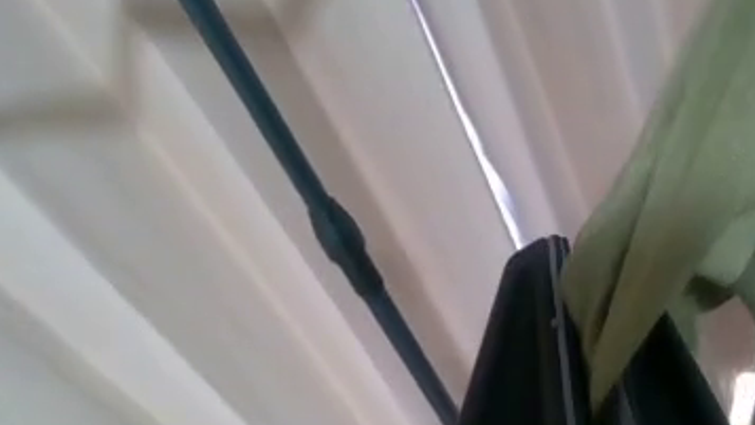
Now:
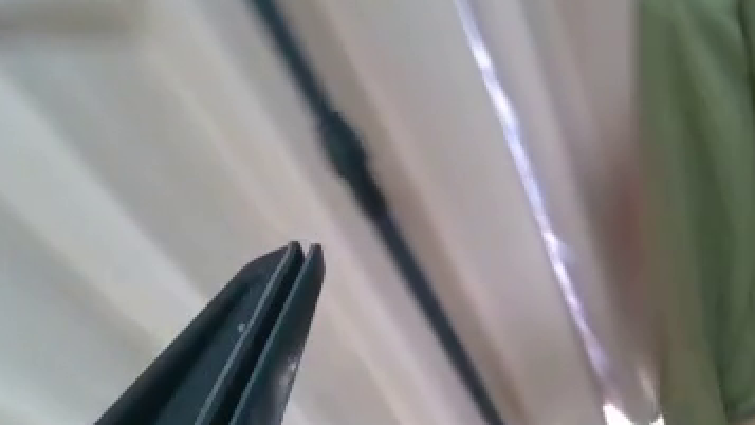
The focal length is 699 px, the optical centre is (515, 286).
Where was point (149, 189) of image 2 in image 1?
[144, 271]
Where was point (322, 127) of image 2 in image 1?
[319, 213]
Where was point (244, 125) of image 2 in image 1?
[239, 206]
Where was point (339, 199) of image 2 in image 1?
[334, 273]
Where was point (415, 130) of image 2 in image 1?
[408, 202]
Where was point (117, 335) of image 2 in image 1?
[112, 415]
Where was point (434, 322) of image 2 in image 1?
[433, 395]
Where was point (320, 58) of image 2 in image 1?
[313, 138]
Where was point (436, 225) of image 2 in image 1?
[431, 292]
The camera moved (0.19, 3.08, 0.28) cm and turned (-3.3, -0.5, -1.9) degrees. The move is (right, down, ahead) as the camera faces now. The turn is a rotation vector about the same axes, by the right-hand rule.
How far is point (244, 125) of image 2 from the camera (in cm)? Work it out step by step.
In image 1: (239, 206)
Lens distortion: small
Without the rotation = (239, 206) rotated by (3.3, 0.5, 1.9) degrees = (247, 156)
Disparity in y = 156 - 125 = 31 px
Pixels from centre = 156 - 286 = -130 px
Depth = (focal length * move down - pixels from centre * move ahead) / disparity = (699 * 3.08 - (-130) * 0.28) / 31 = (2152.92 - (-36.4)) / 31 = 2189.32 / 31 = 70.6 cm
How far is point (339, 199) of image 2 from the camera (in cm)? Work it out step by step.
In image 1: (334, 273)
Lens distortion: small
Without the rotation = (334, 273) rotated by (3.3, 0.5, 1.9) degrees = (341, 227)
Disparity in y = 227 - 199 = 28 px
Pixels from centre = 227 - 286 = -59 px
Depth = (focal length * move down - pixels from centre * move ahead) / disparity = (699 * 3.08 - (-59) * 0.28) / 28 = (2152.92 - (-16.52)) / 28 = 2169.44 / 28 = 77.5 cm
